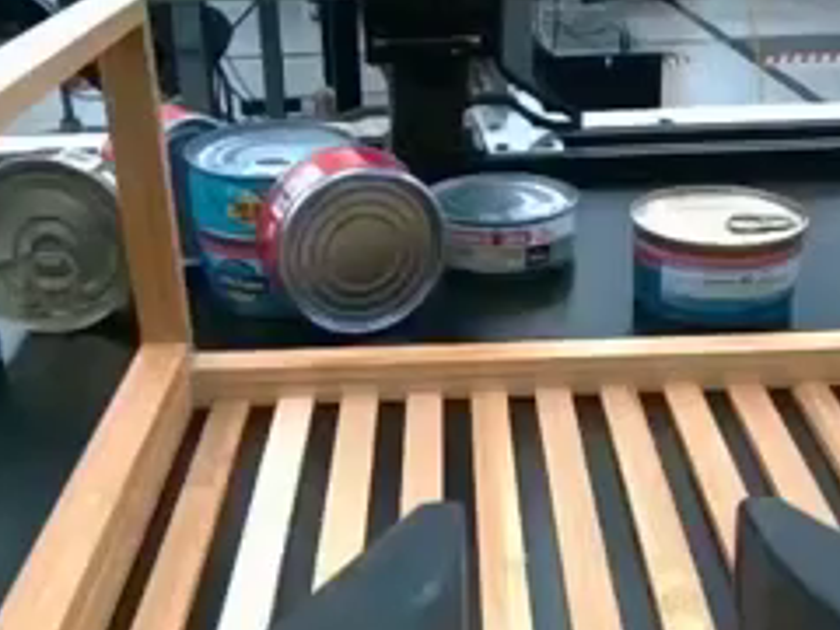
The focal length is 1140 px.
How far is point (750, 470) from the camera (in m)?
0.433
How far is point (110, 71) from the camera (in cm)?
42.2
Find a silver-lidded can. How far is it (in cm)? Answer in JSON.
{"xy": [40, 208], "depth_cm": 53.7}
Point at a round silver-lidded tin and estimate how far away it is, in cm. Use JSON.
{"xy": [505, 211], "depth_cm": 59.9}
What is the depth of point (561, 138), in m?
0.796
